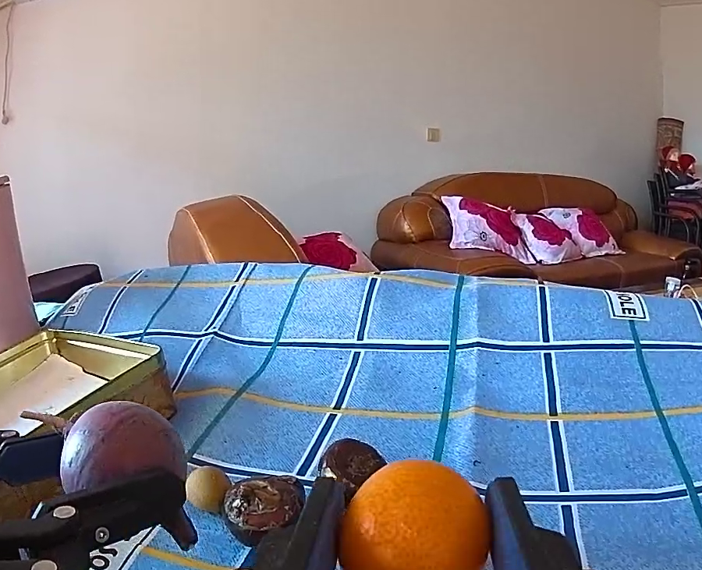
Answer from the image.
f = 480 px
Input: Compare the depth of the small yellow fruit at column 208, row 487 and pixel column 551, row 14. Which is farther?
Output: pixel column 551, row 14
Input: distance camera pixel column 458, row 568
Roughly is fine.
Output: 0.1 meters
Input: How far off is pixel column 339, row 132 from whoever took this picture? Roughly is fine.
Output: 2.7 meters
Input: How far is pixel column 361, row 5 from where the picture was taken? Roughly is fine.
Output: 2.6 meters
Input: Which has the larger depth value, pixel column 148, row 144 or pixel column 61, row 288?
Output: pixel column 148, row 144
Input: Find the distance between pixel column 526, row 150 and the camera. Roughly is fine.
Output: 3.2 meters
